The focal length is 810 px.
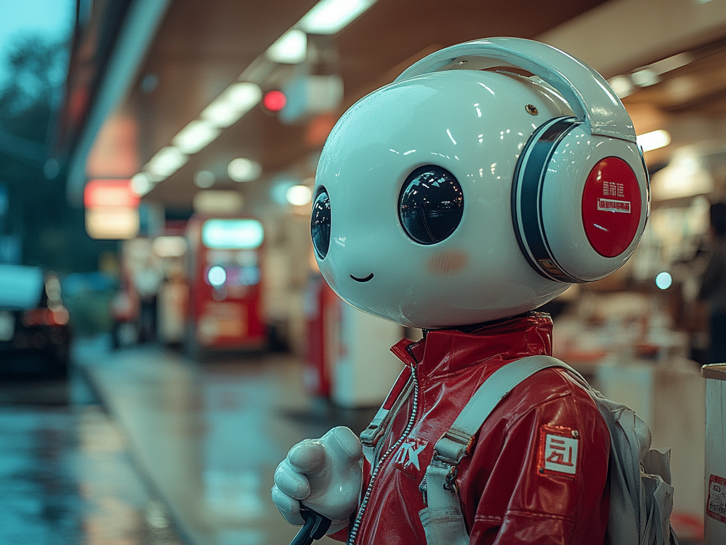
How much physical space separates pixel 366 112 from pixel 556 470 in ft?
2.87

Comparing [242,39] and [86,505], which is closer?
[86,505]

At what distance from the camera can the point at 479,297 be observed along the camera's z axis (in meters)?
1.73

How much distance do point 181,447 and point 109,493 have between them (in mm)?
939

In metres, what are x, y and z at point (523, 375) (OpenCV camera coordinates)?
(0.33, 0.21, 1.66)

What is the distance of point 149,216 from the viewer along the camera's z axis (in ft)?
71.2

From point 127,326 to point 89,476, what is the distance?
9708 millimetres

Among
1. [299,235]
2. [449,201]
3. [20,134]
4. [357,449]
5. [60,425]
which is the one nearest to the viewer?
[449,201]

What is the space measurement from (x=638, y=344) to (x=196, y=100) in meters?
5.68

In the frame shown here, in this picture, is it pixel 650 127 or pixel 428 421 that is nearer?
pixel 428 421

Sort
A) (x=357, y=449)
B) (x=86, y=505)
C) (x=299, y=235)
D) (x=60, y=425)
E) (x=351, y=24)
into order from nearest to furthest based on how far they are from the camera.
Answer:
(x=357, y=449)
(x=86, y=505)
(x=351, y=24)
(x=60, y=425)
(x=299, y=235)

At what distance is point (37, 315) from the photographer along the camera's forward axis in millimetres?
10307

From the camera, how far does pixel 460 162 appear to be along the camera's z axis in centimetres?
166

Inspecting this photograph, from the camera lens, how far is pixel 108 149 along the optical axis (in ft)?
42.7

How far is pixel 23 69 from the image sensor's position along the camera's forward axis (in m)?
54.0

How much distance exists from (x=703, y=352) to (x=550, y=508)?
19.7 feet

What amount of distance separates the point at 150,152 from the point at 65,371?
392cm

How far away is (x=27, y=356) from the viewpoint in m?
10.4

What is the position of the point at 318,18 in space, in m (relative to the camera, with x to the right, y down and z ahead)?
(-0.34, -1.97, 6.28)

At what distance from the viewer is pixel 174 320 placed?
14.5 m

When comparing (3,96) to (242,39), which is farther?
(3,96)

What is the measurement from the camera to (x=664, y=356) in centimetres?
589

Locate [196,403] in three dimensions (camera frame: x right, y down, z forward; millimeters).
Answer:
(-1737, 1361, 8427)
